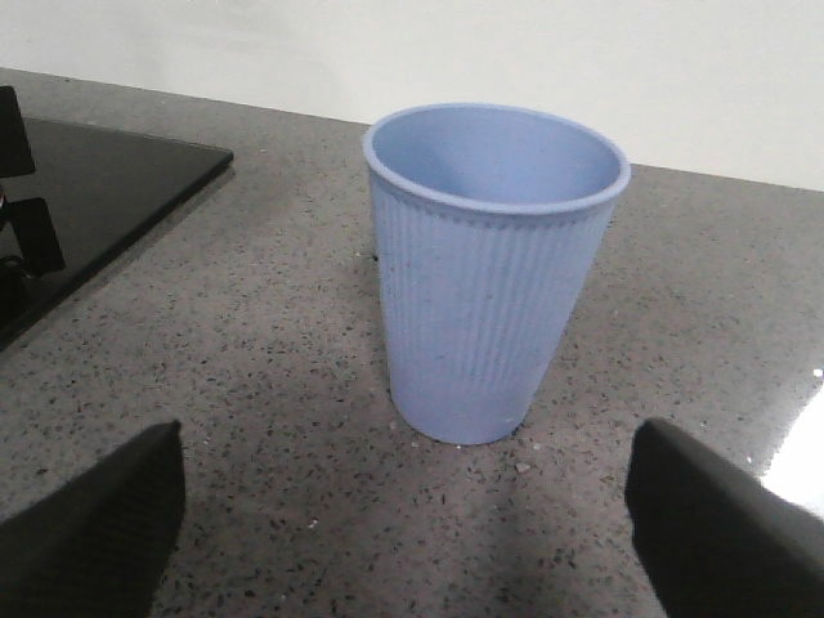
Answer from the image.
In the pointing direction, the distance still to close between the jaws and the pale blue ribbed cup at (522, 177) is 12.5 centimetres.
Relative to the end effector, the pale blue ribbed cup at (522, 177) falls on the right.
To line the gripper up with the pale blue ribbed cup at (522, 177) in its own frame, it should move 3.8 centimetres to the right and 3.2 centimetres up.
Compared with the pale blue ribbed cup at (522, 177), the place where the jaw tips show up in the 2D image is lower.
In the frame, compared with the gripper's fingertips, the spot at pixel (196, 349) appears higher.
